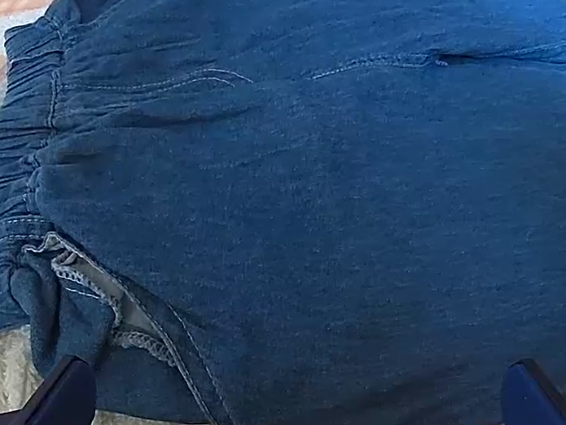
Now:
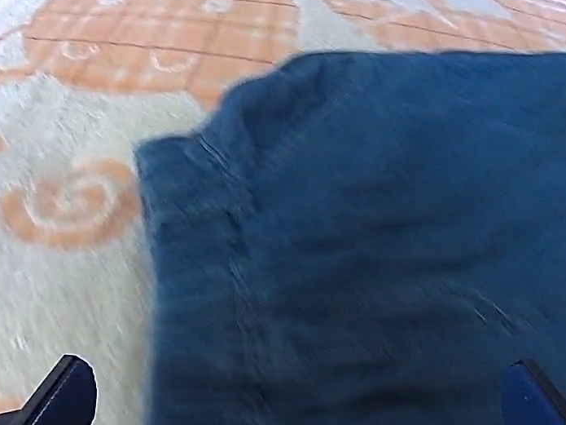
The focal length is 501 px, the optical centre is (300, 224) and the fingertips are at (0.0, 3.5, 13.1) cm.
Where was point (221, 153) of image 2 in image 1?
[58, 20]
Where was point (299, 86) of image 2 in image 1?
out of view
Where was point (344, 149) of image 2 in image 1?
[141, 4]
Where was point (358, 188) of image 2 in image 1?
[147, 20]
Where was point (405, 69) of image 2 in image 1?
out of view
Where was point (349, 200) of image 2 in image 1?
[138, 27]
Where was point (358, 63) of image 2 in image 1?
out of view
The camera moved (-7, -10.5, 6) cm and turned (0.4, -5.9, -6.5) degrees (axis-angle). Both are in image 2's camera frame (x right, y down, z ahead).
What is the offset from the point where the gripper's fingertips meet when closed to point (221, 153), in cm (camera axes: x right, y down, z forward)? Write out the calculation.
In image 1: (58, 20)
Lens distortion: too large to triangulate
Depth ≈ 21.3 cm
Right of the camera = (x − centre x) × depth / focal length = (221 − 300) × 21.3 / 501 = -3.4 cm
Down from the camera = (y − centre y) × depth / focal length = (153 − 224) × 21.3 / 501 = -3.0 cm
Offset = (right, down, depth) − fingertips = (-3.4, -3.0, 21.3) − (0.0, 3.5, 13.1) = (-3.4, -6.5, 8.2) cm
Would closing now pinch that exact spot? no
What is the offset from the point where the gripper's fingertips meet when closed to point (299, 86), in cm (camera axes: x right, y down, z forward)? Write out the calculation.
In image 1: out of view, so can't triangulate
Depth ≈ 24.3 cm
Right of the camera ≈ -0.1 cm
Down from the camera ≈ -6.9 cm
Offset = (right, down, depth) − fingertips = (-0.1, -6.9, 24.3) − (0.0, 3.5, 13.1) = (-0.1, -10.4, 11.2) cm
Would closing now pinch that exact spot? no
